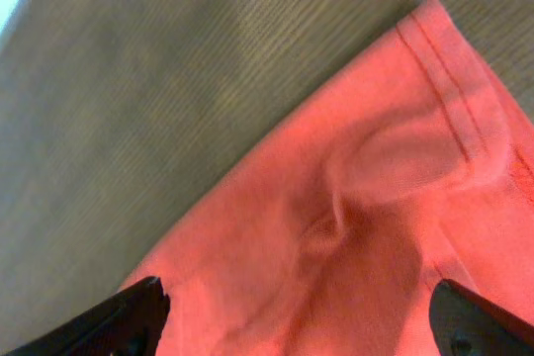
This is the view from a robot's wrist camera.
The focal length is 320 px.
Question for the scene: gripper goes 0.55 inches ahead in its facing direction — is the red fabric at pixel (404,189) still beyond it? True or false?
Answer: True
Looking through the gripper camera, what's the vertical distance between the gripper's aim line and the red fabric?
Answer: 0.8 inches up
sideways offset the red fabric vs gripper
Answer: 1.5 inches right
